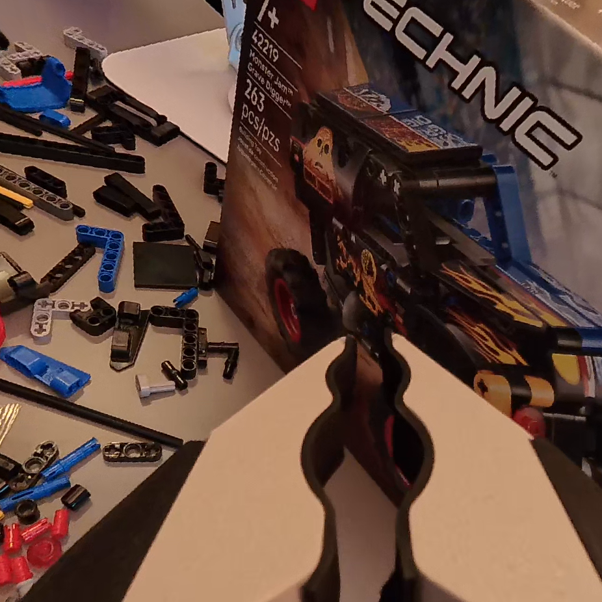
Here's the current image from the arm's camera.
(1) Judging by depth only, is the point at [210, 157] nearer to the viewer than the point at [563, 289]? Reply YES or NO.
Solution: NO
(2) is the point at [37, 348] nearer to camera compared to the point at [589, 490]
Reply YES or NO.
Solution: NO
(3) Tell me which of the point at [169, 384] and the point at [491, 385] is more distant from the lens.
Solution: The point at [169, 384]
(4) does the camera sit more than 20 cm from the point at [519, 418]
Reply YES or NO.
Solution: NO
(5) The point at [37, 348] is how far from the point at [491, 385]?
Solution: 20.4 cm
